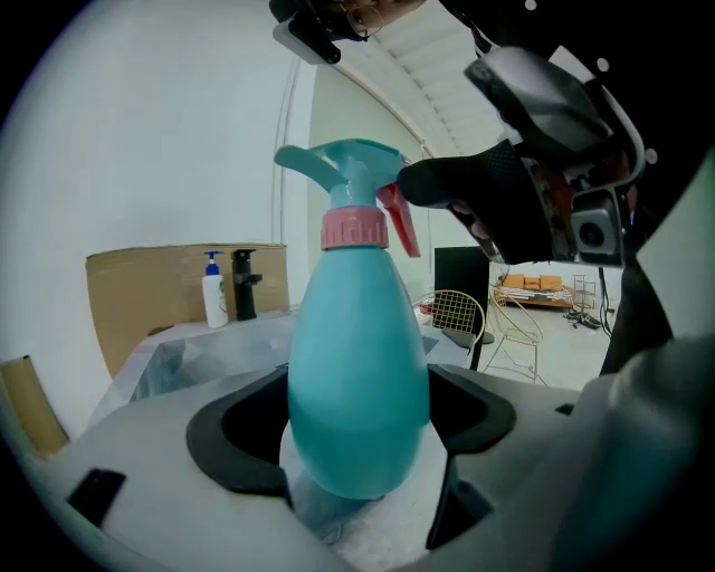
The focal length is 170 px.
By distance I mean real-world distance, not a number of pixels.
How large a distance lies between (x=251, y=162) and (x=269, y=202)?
16.3 centimetres

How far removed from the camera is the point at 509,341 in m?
1.541

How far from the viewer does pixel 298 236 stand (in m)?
0.608

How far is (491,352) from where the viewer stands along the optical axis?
4.678ft

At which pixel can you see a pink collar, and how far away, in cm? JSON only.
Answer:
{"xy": [353, 229], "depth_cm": 6.5}

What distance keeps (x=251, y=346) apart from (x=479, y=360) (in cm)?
184.3

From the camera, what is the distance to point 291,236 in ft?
1.924

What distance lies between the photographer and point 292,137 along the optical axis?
52.7cm

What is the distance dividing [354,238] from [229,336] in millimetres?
423

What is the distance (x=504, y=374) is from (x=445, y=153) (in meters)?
3.374

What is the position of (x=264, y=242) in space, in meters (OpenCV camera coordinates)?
(-0.330, -0.135, 0.530)

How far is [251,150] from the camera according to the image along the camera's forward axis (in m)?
0.449

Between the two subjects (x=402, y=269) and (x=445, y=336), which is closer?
(x=445, y=336)

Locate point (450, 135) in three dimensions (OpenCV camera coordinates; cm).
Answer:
(160.1, -258.4, 220.4)

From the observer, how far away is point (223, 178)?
0.406 meters

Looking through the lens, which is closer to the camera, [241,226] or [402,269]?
[241,226]

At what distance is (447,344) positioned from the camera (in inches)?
9.85

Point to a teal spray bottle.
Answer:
[359,380]

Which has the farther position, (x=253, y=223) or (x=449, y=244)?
(x=449, y=244)
